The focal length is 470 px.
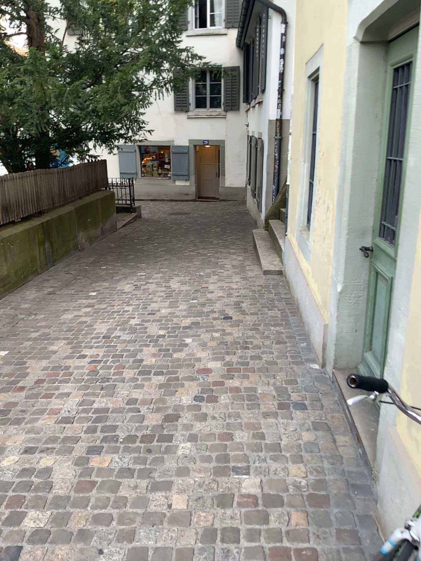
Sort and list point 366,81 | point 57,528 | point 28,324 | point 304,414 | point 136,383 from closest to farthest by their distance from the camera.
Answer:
point 57,528 < point 366,81 < point 304,414 < point 136,383 < point 28,324

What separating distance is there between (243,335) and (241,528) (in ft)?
7.12

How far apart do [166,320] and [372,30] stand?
300 centimetres

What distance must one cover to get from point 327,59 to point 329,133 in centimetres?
49

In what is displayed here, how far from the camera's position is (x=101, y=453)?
251 centimetres

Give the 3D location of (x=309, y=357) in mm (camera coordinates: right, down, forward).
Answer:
(762, 635, 3564)

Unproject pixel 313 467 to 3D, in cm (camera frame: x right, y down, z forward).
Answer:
(52, 96, 232)

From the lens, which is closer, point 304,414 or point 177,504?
point 177,504

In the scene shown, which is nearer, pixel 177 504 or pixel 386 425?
pixel 386 425

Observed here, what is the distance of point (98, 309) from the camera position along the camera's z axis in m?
4.98

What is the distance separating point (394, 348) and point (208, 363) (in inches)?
70.5

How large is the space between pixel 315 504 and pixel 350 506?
0.49ft

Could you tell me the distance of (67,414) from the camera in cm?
291

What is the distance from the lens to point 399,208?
229 centimetres

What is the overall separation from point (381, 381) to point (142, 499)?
1.50 m

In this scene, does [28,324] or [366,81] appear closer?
[366,81]

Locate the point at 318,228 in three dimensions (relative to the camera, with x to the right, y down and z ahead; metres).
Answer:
(0.84, -0.36, 3.59)

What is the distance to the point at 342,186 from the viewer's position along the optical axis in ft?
9.43

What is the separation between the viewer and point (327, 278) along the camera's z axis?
3383 mm

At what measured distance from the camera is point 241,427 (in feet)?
8.82

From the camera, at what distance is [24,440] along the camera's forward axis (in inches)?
105

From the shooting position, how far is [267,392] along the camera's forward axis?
3.07m

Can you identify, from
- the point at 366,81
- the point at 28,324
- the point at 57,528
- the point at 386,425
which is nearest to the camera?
the point at 386,425
